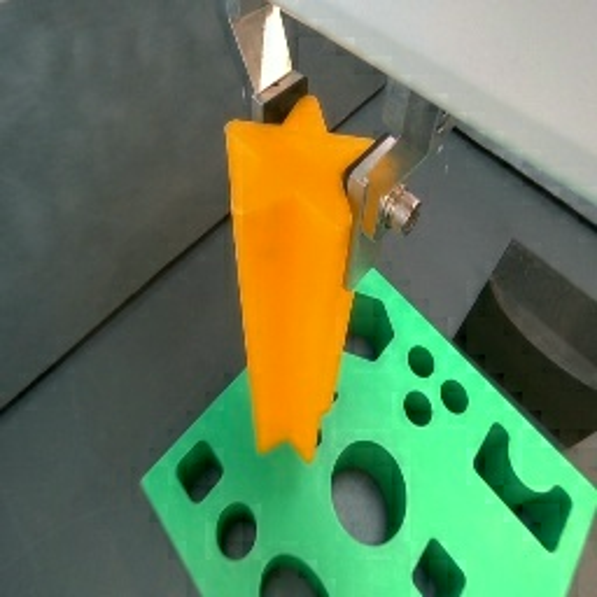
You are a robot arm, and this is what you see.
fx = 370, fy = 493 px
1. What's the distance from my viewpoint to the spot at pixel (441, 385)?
11.5 inches
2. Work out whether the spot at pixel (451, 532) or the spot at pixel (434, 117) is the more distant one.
The spot at pixel (451, 532)
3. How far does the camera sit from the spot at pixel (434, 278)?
15.6 inches
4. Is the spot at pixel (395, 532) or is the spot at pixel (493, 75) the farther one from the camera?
The spot at pixel (395, 532)
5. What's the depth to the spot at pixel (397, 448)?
10.4 inches
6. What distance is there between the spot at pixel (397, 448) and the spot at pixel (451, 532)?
2.0 inches
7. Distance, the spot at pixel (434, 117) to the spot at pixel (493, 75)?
1.5 inches
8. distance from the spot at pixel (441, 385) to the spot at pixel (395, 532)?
3.8 inches
